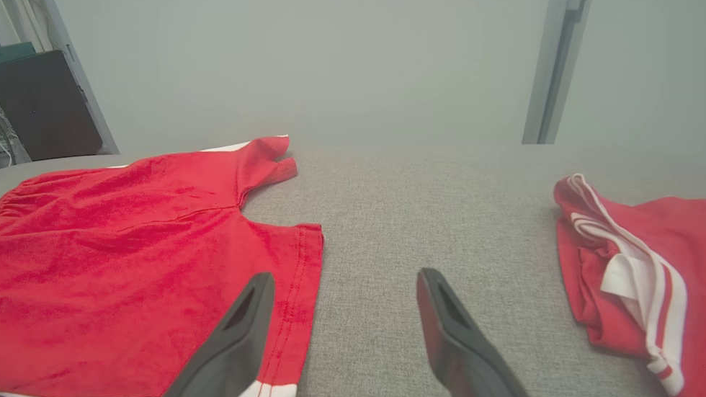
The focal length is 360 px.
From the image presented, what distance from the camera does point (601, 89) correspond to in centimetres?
69.9

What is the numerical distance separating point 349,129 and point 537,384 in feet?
2.22

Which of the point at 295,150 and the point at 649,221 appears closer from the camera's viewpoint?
the point at 649,221

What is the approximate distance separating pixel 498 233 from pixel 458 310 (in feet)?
0.69

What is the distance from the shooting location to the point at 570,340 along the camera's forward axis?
0.19 metres

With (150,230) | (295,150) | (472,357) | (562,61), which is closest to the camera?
(472,357)

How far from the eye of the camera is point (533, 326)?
203 mm

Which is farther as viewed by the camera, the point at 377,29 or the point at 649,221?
the point at 377,29

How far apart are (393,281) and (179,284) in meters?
0.15

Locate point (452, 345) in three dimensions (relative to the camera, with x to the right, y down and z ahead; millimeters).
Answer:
(22, 33, 76)

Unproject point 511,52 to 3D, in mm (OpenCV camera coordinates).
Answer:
(289, -262, 694)

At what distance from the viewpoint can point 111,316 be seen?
22.1 centimetres

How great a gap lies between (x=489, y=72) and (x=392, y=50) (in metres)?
0.19

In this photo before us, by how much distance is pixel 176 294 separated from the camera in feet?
0.76

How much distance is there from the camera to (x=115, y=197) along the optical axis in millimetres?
328

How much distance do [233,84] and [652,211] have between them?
29.46 inches

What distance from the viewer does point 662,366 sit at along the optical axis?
15.9 cm

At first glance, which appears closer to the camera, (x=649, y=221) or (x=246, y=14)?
(x=649, y=221)

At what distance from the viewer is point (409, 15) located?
689 millimetres

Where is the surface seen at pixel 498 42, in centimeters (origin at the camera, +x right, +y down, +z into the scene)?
(26.1, -27.9, 69.0)

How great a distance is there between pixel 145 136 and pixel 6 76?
630 millimetres

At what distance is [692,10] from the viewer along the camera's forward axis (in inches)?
24.36

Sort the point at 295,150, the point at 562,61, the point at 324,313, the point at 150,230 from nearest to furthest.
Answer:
the point at 324,313
the point at 150,230
the point at 295,150
the point at 562,61
